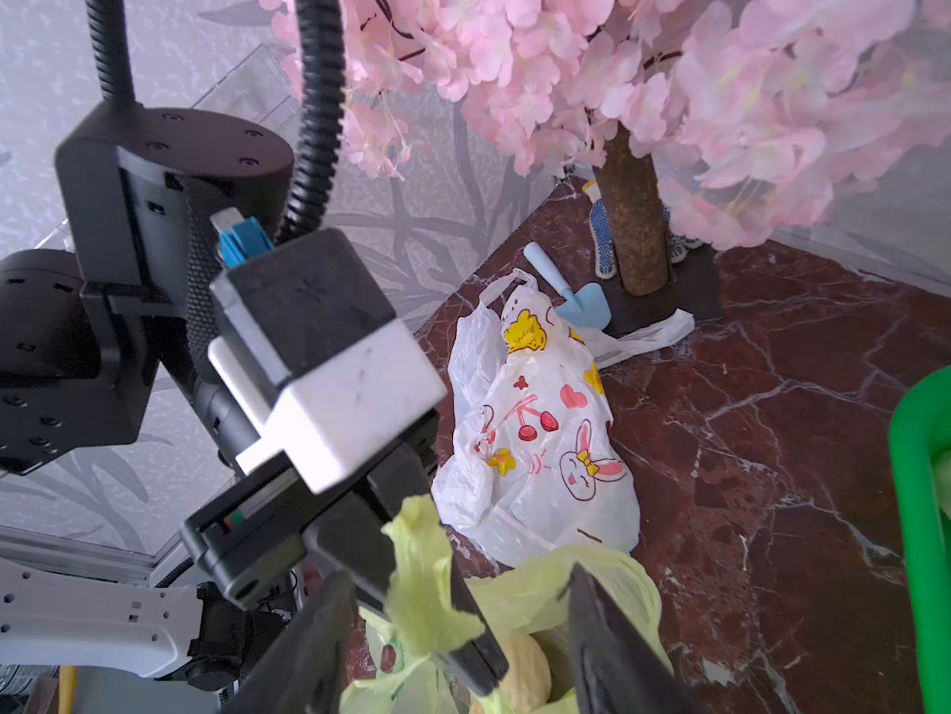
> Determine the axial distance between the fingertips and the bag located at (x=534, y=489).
265 millimetres.
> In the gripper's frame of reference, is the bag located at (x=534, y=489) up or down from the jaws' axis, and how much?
220 millimetres down.
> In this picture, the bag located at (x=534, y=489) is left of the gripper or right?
Right.
